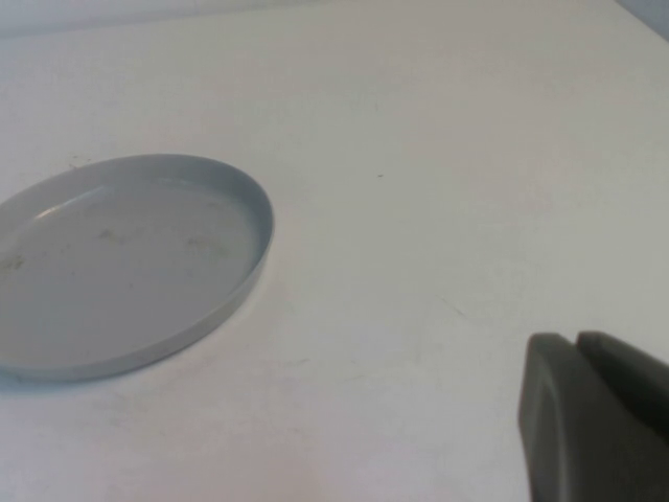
The surface at (234, 406) from the surface at (92, 229), distance? Give it in millimeters. Roughly is fine. Answer in JSON.
=> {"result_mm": 174}
The surface at (267, 337) from the surface at (314, 113), distance? Give it in millimeters. Roughly is fine. Answer in JSON.
=> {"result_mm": 242}
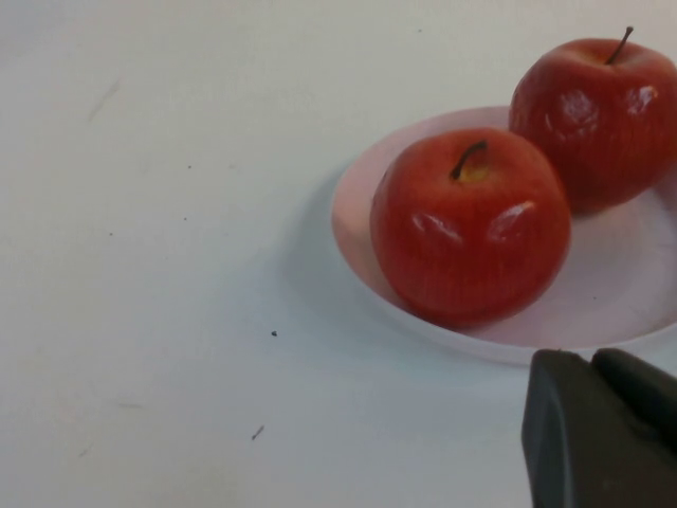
The surface at (585, 169) from the surface at (290, 267), distance? Give it in millimeters. Roughly is fine. Answer in JSON.
=> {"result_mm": 149}
The surface at (289, 489) from the surface at (99, 258), distance? Give it in millimeters. Roughly is fine. Answer in JSON.
=> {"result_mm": 182}
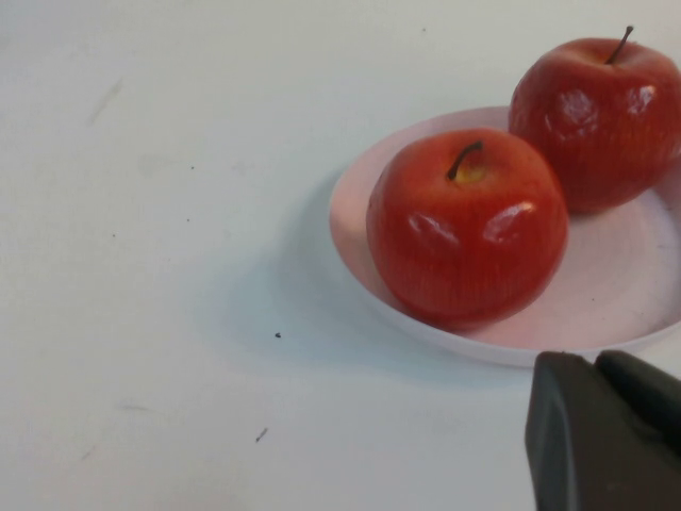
The surface at (164, 480) from the surface at (188, 426), distance? Give it in millimeters. Roughly is fine. Answer in JSON.
=> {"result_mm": 24}
The surface at (618, 491) from the surface at (45, 79), distance? Give it in millimeters. Roughly is fine. Answer in JSON.
=> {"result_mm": 566}
